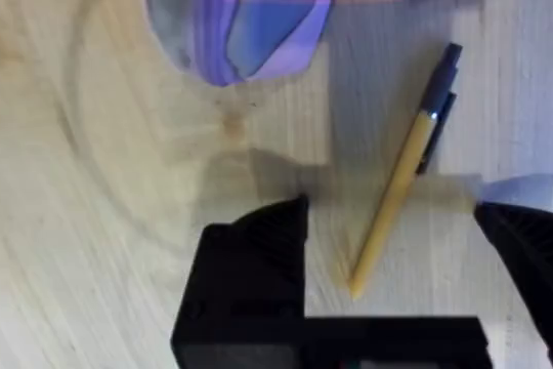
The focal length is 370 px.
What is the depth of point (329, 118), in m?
0.191
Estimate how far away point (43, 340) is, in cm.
24.0
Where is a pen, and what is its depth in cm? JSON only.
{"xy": [438, 98], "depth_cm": 18.0}
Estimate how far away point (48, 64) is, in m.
0.182
